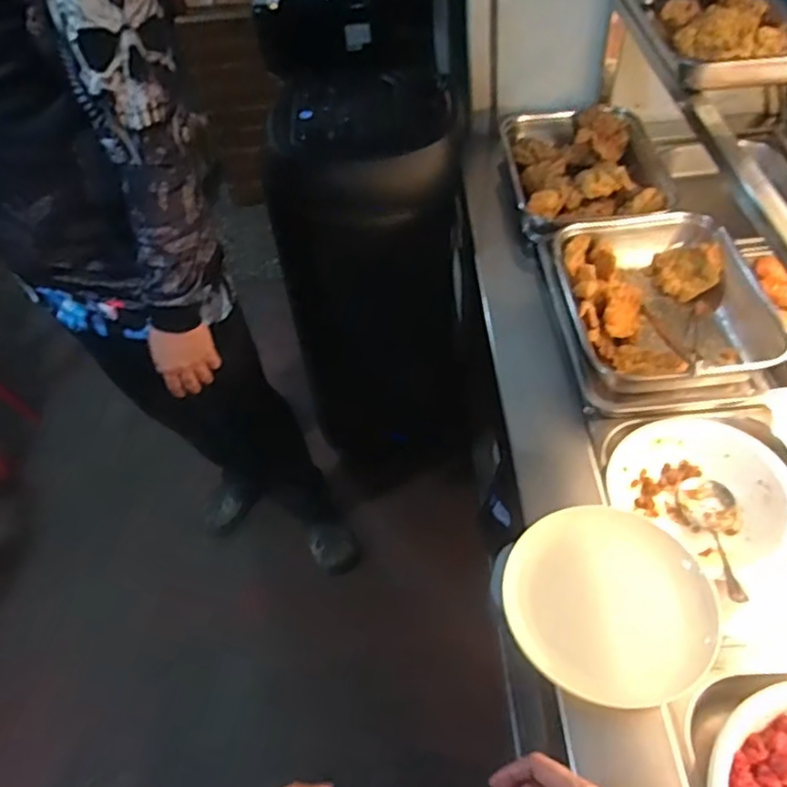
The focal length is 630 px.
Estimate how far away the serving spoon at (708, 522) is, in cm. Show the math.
Edges: (679, 485), (747, 601)
Actual size parallel to the image plane ≈ 16.3 cm
Apparent size = √((747 − 679)² + (601 − 485)²) = 134 px
Depth = focal length × actual size ÷ apparent size = 630 × 16.3 ÷ 134 = 76.6 cm
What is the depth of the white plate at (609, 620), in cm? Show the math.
Edges: (502, 607), (718, 607)
Actual size parallel to the image plane ≈ 23.7 cm
Apparent size = 718 − 502 = 216 px
Depth = focal length × actual size ÷ apparent size = 630 × 23.7 ÷ 216 = 69.1 cm
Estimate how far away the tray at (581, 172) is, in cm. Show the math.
Edges: (513, 195), (661, 160)
Actual size parallel to the image plane ≈ 27.9 cm
Apparent size = √((661 − 513)² + (195 − 160)²) = 152 px
Depth = focal length × actual size ÷ apparent size = 630 × 27.9 ÷ 152 = 115.6 cm
